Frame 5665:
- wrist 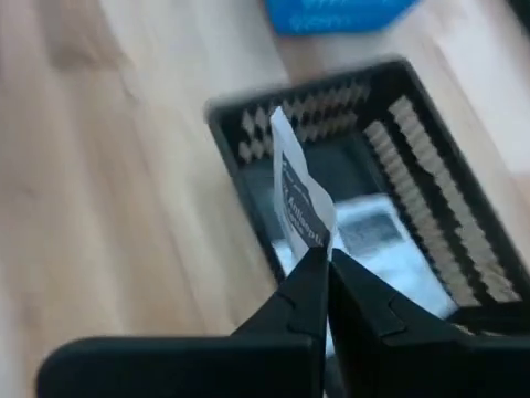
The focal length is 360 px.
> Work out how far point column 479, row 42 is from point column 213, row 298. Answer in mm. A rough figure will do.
286 millimetres
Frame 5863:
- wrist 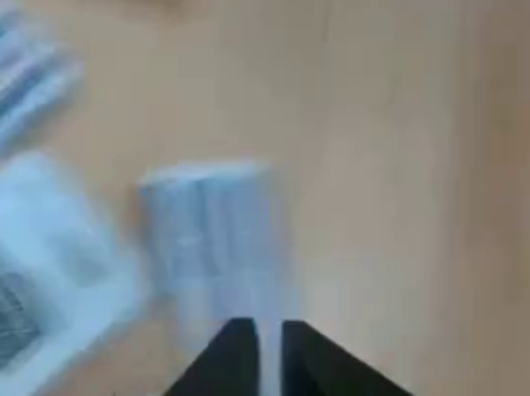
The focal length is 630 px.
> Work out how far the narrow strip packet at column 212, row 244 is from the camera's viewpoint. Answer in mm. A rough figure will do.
171 millimetres
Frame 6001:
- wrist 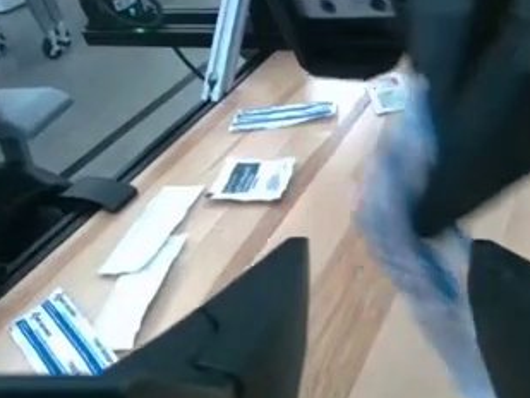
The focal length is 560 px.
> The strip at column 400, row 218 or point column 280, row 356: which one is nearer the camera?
point column 280, row 356
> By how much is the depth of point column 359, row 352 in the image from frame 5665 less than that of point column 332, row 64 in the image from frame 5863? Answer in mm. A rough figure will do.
126 millimetres
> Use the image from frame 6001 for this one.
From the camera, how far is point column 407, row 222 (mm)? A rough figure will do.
111 millimetres
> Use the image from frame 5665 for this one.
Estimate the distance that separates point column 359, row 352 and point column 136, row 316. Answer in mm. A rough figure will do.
137 millimetres
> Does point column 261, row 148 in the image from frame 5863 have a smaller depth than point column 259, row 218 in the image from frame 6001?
yes
